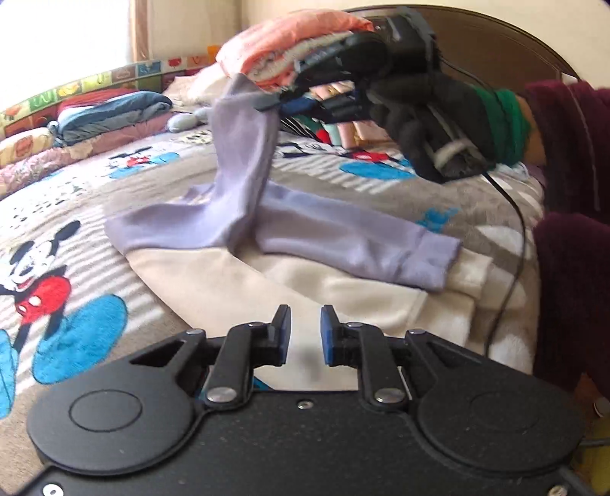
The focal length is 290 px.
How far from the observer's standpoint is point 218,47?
153.1 centimetres

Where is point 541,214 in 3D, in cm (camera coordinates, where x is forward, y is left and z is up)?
(36.7, -40.8, 5.5)

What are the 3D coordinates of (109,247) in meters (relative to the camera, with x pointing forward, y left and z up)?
(0.280, 0.236, -0.002)

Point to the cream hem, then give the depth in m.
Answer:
[381, 301], 0.196 m

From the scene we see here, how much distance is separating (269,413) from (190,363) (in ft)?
0.108

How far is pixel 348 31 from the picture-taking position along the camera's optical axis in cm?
88.9

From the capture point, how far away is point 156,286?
0.210 meters

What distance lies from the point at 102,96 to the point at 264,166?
1.443 metres

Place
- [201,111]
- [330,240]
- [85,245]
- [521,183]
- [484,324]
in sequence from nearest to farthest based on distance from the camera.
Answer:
[484,324] → [330,240] → [85,245] → [521,183] → [201,111]

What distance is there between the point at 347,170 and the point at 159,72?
1564mm

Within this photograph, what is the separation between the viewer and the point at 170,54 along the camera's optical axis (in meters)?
1.331

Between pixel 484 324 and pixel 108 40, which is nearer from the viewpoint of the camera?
pixel 484 324

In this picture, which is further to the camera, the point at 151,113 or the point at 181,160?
the point at 151,113

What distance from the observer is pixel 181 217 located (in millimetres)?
285

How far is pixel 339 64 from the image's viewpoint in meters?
0.218

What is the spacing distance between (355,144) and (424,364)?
0.589 metres

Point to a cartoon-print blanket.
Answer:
(76, 236)

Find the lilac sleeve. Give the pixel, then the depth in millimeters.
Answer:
(240, 160), 283 millimeters

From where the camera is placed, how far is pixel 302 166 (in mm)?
492

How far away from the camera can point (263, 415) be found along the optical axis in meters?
0.054
